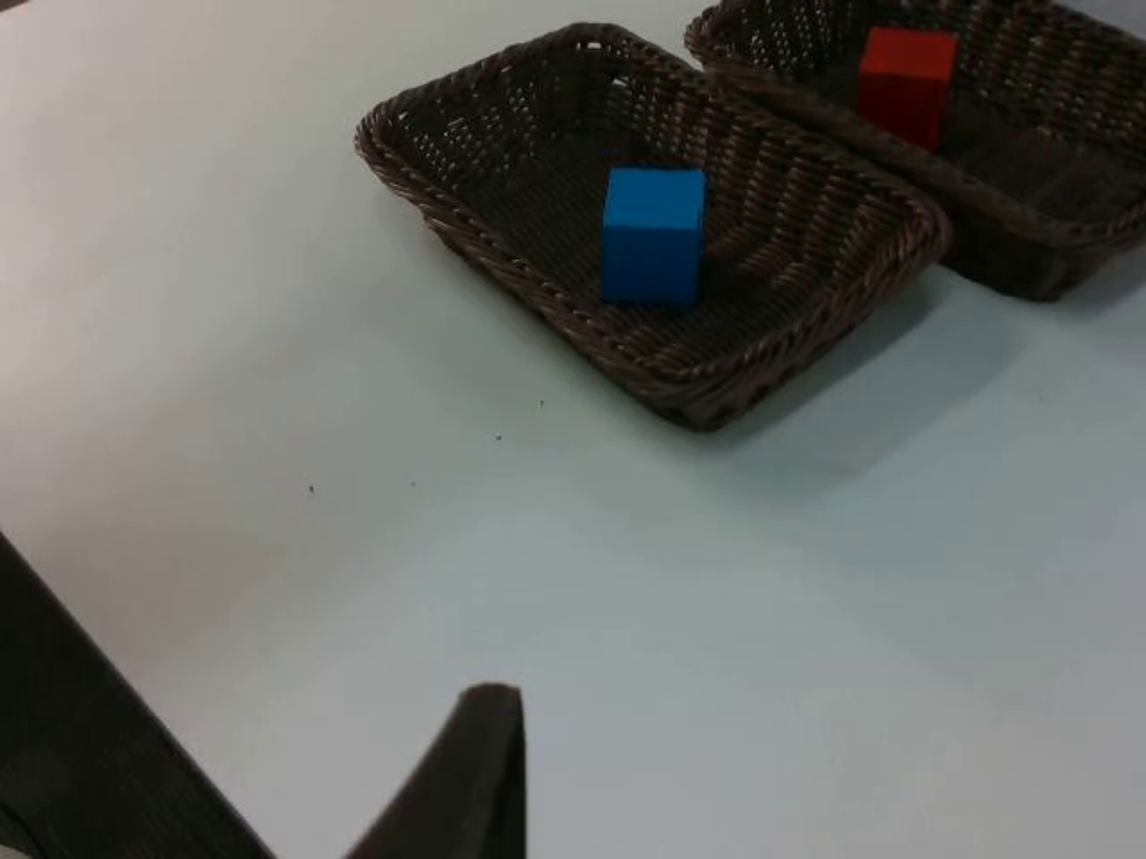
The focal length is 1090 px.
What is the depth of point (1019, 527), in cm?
48.8
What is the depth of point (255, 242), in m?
0.65
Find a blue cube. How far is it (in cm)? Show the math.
Position in the image: (654, 206)
Edge pixels: (649, 301), (656, 171)
Size in the image = sqrt((656 - 649)**2 + (301 - 171)**2) = 130 px
True size ~ 6.7 cm
Distance = focal length * true size / size in the image = 1090 * 6.7 / 130 = 56.2 cm
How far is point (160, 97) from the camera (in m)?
0.76
